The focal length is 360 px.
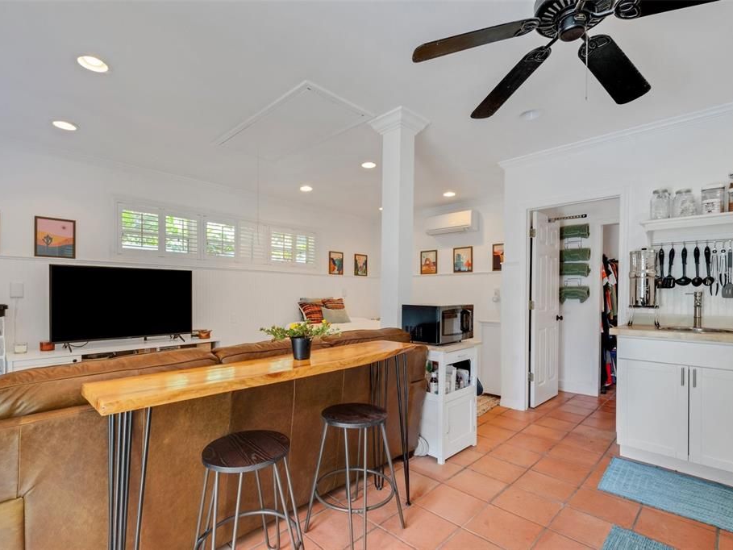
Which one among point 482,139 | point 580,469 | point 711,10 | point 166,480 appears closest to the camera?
point 166,480

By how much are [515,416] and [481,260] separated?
7.92 ft

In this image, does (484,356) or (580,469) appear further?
(484,356)

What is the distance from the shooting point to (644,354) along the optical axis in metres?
2.63

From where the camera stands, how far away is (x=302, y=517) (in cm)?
193

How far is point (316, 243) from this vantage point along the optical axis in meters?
5.80

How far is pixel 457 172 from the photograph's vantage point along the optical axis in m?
4.14

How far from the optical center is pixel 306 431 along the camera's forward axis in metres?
1.92

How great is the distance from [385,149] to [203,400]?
2.22 meters

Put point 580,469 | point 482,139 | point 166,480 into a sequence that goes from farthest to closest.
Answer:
point 482,139
point 580,469
point 166,480

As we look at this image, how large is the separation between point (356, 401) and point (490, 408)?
2.19 meters

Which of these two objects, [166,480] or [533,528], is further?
[533,528]

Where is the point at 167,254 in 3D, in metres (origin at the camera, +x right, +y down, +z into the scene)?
(-2.37, -0.24, 4.27)

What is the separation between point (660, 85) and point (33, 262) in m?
5.32

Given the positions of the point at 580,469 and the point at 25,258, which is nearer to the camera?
the point at 580,469

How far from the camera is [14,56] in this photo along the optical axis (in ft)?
6.73

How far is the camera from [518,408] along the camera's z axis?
12.2 ft

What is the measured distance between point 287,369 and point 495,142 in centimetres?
287

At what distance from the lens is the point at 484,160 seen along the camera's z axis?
12.3 feet

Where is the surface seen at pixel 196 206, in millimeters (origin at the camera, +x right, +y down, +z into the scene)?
(-2134, -853, 4508)

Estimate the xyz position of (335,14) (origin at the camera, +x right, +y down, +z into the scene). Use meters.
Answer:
(-0.15, -1.27, 1.77)

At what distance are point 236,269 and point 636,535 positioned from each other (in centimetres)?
449

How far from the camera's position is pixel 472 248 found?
547cm
